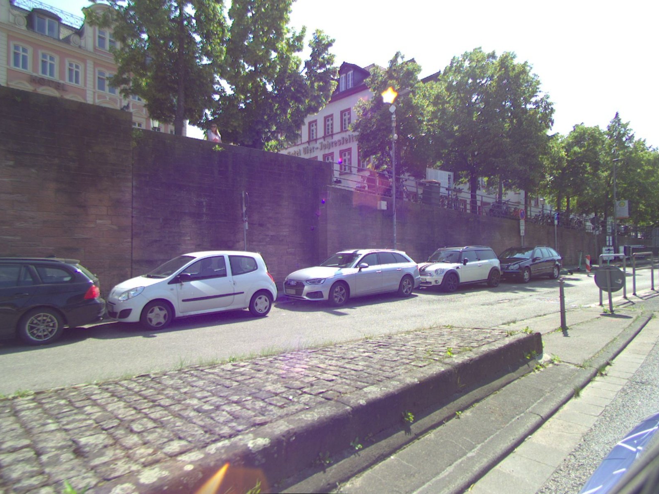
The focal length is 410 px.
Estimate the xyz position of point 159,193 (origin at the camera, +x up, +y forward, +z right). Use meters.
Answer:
(1.41, 10.98, -4.69)

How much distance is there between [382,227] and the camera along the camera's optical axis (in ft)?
52.6

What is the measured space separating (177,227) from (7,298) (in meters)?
5.34

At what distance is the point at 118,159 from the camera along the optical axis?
10.3 m

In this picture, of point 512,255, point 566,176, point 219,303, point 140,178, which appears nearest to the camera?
point 219,303

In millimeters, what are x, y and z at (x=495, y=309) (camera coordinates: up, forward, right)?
(-1477, 10383, 4057)

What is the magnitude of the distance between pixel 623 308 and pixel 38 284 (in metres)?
11.9

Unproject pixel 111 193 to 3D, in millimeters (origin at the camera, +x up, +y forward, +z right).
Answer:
(1334, 10180, -5613)

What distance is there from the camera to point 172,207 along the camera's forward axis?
11.2 metres

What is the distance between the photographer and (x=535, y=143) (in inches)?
864

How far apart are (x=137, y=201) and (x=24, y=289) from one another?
459cm

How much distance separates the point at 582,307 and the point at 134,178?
1193 cm

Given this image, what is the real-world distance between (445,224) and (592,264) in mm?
10391

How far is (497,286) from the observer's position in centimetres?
1532

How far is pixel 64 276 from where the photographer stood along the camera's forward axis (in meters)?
6.95

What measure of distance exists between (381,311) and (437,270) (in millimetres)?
4611

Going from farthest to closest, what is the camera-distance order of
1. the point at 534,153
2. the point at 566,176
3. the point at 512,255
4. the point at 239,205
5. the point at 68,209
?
the point at 566,176, the point at 534,153, the point at 512,255, the point at 239,205, the point at 68,209

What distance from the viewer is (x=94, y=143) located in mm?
9896

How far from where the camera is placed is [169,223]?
36.6 ft

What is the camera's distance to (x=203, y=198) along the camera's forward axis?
11825mm

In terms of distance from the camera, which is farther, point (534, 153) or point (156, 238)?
point (534, 153)

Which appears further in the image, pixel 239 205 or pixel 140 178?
pixel 239 205

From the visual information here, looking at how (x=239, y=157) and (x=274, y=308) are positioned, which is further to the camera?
(x=239, y=157)
